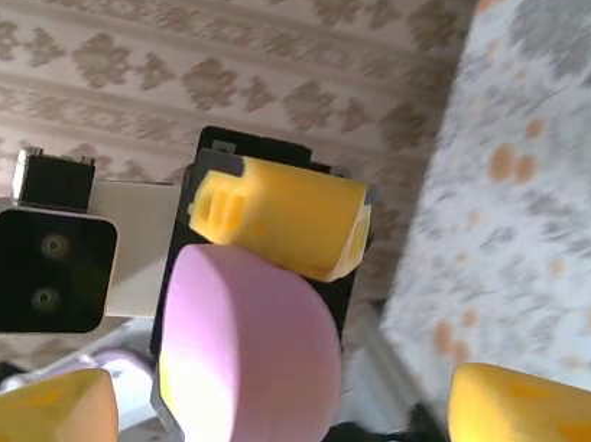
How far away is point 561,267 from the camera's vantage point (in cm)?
48.1

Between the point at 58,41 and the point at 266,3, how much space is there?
0.26m

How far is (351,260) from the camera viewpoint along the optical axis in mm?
152

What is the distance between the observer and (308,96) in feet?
2.44

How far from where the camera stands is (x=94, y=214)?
19.1 centimetres

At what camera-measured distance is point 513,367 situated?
52.1 centimetres

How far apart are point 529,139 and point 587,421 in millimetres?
515

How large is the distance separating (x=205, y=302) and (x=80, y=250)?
8.8 cm

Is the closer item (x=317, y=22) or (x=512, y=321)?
(x=512, y=321)

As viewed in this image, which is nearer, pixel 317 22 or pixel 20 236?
pixel 20 236

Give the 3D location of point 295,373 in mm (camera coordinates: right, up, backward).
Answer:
(0, -28, -105)

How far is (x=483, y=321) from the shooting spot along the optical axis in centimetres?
57.5

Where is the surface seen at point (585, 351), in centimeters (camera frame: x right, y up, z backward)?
(22.2, -9.9, -44.5)

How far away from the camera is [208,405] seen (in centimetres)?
11.0

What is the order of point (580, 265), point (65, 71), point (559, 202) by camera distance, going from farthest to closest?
1. point (65, 71)
2. point (559, 202)
3. point (580, 265)

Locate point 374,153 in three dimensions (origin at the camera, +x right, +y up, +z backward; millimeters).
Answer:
(111, 95, -789)

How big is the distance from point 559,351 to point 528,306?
0.05 meters

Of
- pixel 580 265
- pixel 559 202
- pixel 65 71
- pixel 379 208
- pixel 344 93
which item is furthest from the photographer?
pixel 379 208

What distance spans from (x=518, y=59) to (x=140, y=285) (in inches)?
19.77

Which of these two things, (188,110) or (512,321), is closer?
(512,321)

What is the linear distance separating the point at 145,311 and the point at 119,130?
546 mm

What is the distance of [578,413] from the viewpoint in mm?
75

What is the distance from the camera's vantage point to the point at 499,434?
7.8 cm
